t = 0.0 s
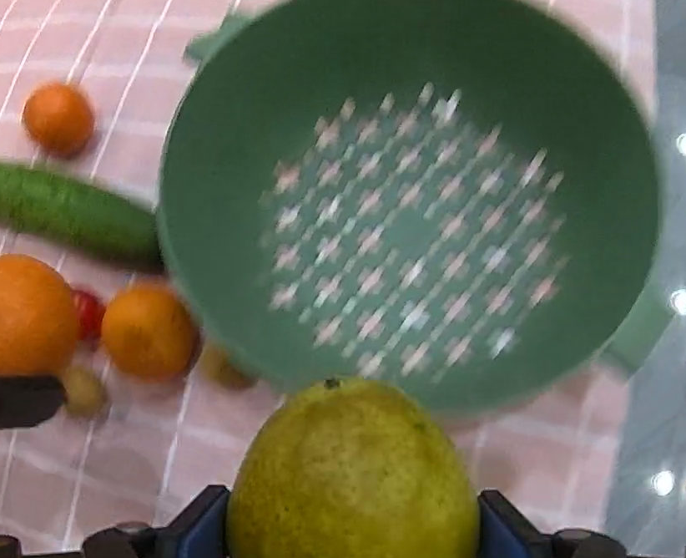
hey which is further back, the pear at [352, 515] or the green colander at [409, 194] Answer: The green colander is the more distant one.
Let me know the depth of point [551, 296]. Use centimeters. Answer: The depth is 27.8 centimetres.
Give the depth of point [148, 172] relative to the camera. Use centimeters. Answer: It's 32.9 centimetres away.
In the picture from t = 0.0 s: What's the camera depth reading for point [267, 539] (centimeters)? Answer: Depth: 11.1 centimetres.
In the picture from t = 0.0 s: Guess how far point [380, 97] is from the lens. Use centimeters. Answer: 31.5 centimetres.
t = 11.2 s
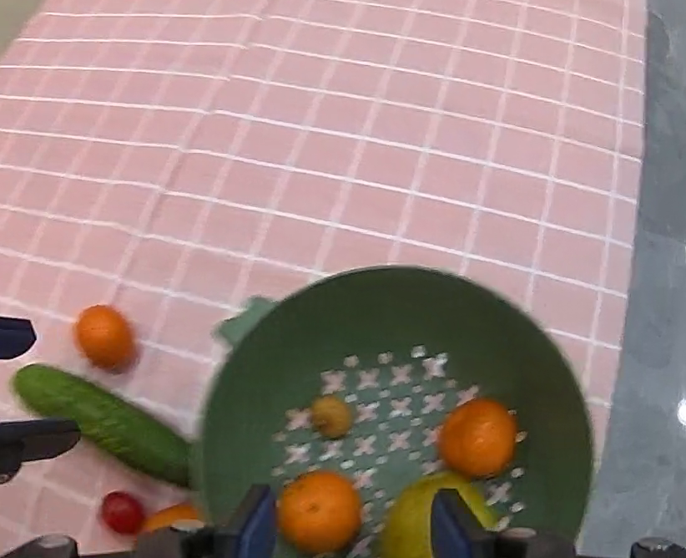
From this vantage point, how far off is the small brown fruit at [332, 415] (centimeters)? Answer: Roughly 35.5 centimetres.
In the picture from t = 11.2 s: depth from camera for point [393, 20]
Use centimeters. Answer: Looks like 51.3 centimetres.
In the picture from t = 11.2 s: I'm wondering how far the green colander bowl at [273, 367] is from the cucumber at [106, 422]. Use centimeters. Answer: The distance is about 11.0 centimetres.
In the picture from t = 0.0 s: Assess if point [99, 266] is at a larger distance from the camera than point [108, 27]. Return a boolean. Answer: false
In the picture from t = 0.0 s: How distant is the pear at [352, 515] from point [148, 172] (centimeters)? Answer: Around 26.7 centimetres.
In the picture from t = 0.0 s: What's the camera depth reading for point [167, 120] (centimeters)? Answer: About 33.7 centimetres from the camera.
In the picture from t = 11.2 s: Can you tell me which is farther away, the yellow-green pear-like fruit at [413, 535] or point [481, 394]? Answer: Point [481, 394], by depth.
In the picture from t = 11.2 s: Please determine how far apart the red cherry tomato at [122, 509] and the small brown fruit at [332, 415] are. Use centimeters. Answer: Estimated: 14.0 centimetres.
